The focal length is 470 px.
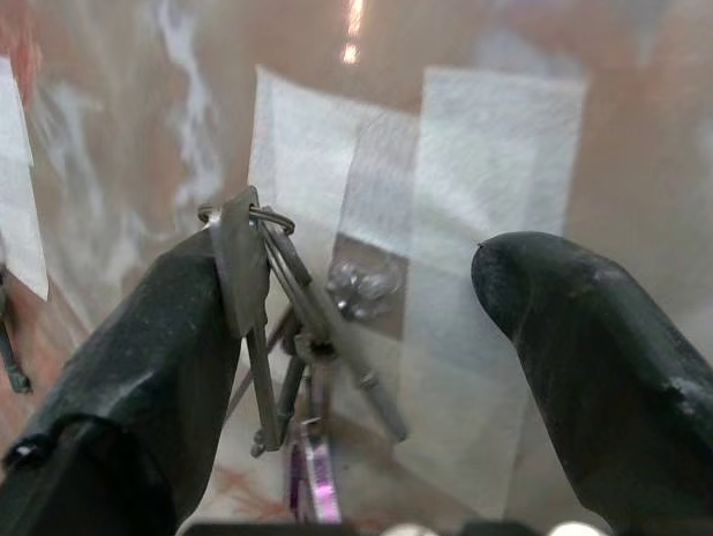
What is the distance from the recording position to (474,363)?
11.0 centimetres

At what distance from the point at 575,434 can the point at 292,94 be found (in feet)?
0.34

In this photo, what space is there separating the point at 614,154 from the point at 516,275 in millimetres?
30

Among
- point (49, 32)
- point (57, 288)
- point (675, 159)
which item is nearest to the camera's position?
point (675, 159)

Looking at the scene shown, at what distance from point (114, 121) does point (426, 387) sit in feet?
0.46

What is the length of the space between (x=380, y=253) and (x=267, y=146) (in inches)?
1.81

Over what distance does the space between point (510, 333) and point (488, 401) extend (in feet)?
0.08

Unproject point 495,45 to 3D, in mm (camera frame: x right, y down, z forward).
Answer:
(29, -46, 95)

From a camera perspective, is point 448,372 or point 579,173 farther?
point 448,372

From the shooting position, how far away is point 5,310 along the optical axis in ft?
0.81

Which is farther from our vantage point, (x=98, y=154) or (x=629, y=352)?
(x=98, y=154)

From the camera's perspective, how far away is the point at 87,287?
198 millimetres

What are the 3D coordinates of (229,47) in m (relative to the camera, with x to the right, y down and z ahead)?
(-0.036, -0.063, 0.131)

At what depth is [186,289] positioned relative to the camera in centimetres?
6.7

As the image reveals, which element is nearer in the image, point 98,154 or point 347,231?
point 347,231

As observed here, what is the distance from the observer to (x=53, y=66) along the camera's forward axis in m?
0.18

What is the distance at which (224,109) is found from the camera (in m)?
0.14

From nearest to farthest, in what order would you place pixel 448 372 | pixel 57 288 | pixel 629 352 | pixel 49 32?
pixel 629 352 < pixel 448 372 < pixel 49 32 < pixel 57 288

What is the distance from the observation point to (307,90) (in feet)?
0.40

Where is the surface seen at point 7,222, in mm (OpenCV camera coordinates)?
(-168, -22, 223)

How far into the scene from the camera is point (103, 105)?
0.16 meters

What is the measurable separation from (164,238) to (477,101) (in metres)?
0.12

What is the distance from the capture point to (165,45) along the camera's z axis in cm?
14.2
